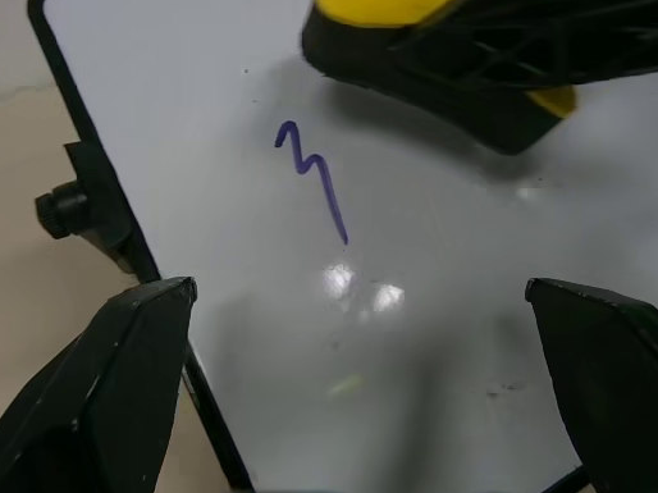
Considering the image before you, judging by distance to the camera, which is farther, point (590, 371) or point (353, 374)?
point (353, 374)

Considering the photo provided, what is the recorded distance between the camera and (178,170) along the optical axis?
14.1 centimetres

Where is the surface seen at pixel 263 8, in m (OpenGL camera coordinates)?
(-0.021, 0.077, -0.164)

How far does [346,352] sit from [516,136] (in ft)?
0.238

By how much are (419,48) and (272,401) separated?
0.090 metres

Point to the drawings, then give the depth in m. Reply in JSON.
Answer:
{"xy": [328, 187], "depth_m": 0.146}

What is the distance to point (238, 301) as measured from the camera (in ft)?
0.429

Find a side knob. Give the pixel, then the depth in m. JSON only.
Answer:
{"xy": [64, 208], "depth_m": 0.129}

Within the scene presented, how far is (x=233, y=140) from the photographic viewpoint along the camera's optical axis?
0.147 meters

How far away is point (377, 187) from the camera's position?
5.82 inches

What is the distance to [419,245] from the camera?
5.63 inches

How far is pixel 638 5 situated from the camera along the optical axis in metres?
0.089

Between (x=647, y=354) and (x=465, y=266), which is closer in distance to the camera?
(x=647, y=354)

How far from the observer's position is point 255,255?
0.445 feet

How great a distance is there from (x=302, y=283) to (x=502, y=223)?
2.42 inches

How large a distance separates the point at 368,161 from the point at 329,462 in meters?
0.083

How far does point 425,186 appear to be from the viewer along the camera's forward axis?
150 millimetres

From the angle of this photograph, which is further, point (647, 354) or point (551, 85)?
point (551, 85)

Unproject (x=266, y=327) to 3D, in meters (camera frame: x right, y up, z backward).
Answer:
(-0.016, -0.021, -0.129)
